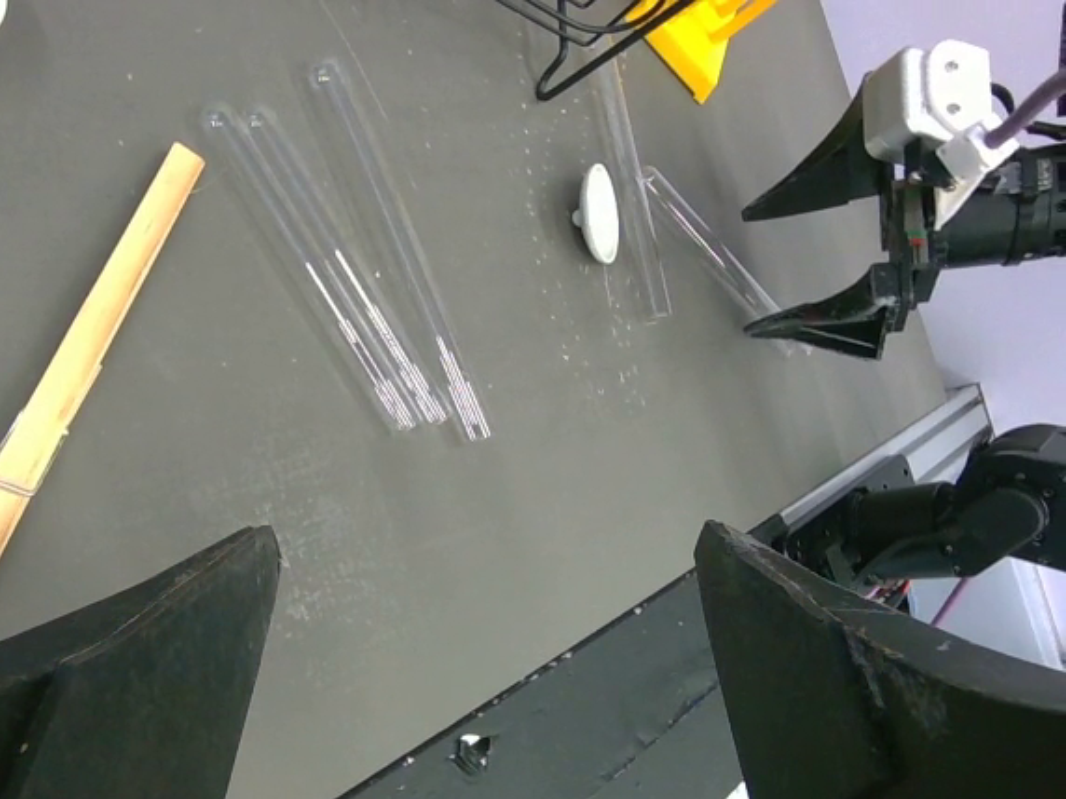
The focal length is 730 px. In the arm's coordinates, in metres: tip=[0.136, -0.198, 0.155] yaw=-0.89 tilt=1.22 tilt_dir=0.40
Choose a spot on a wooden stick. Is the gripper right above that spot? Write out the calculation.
Wooden stick: at (62, 392)
Spot straight below the gripper: (247, 582)
Offset right in the picture ≈ -0.068 m
Offset up in the picture ≈ 0.054 m
Picture right, in the arm's axes = (cos(yaw), sin(yaw)) = (cos(-0.89), sin(-0.89)) = (0.629, -0.777)
Picture up, in the arm's axes = (-sin(yaw), cos(yaw)) = (0.777, 0.629)
Move = offset right × picture right + offset up × picture up = -0.068 × (0.629, -0.777) + 0.054 × (0.777, 0.629) = (-0.001, 0.087) m
Target = tip + move = (0.136, -0.198) + (-0.001, 0.087) = (0.135, -0.111) m
Distance to move = √((-0.001)² + 0.087²) = 0.087 m
Lined up (within 0.02 m)? 0.087 ≥ 0.02, so no
